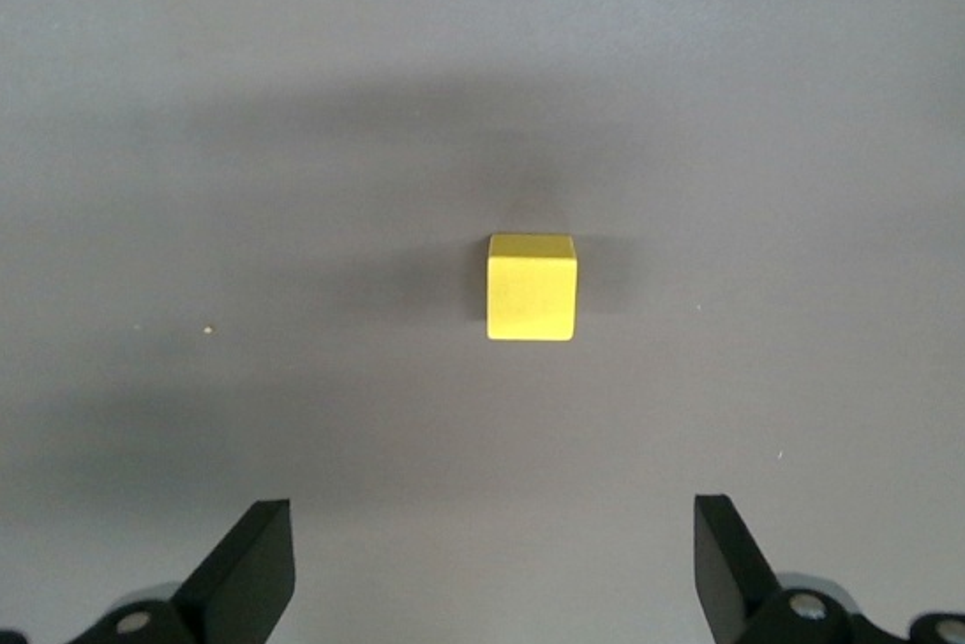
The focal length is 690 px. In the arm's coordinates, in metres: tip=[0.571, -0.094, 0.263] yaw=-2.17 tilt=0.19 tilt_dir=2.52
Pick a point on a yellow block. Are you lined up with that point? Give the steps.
Yellow block: pixel (531, 267)
Spot straight below the gripper: (517, 226)
Gap right in the picture: about 0.008 m
Gap up in the picture: about -0.012 m
Picture right, in the arm's axes = (cos(yaw), sin(yaw)) = (cos(-2.17), sin(-2.17)) = (-0.564, -0.826)
Picture up, in the arm's axes = (-sin(yaw), cos(yaw)) = (0.826, -0.564)
Move = gap right * picture right + gap up * picture up = 0.008 * (-0.564, -0.826) + (-0.012) * (0.826, -0.564) = (-0.014, 0.000) m
Goal = tip + move = (0.571, -0.094) + (-0.014, 0.000) = (0.557, -0.094) m
Distance to move = sqrt((-0.014)^2 + 0.000^2) = 0.014 m
Lined up (within 0.02 m)? 0.014 < 0.02, so yes
